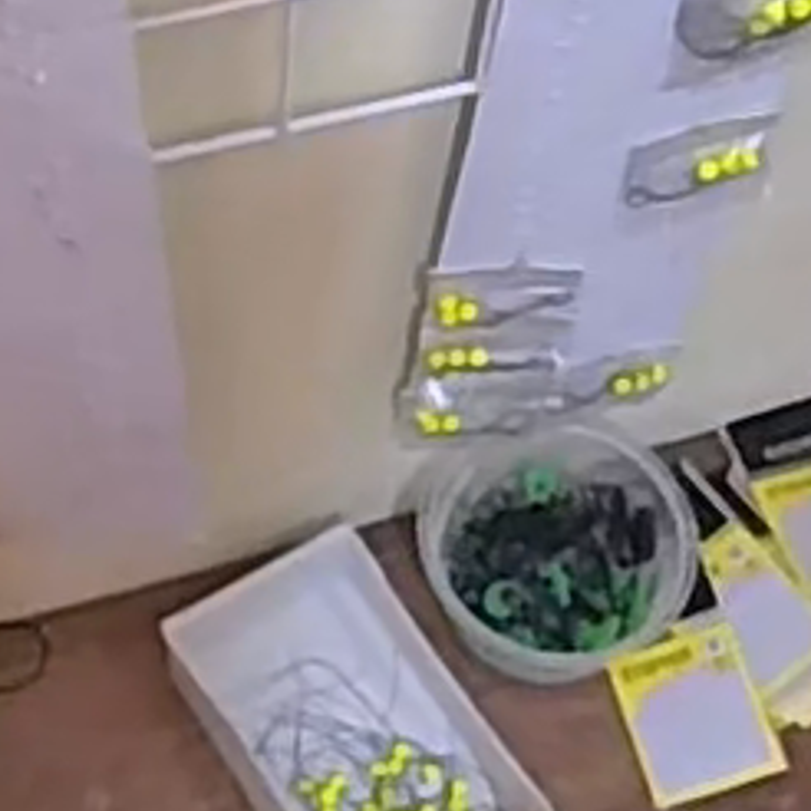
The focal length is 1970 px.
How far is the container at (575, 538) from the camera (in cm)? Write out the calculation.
Opposite edges: (416, 548), (700, 550)
Physical size: about 11.0 cm
Apparent size = sqrt((700 - 416)^2 + (550 - 548)^2) = 284 px
Distance = focal length * physical size / apparent size = 1970 * 11.0 / 284 = 76.3 cm
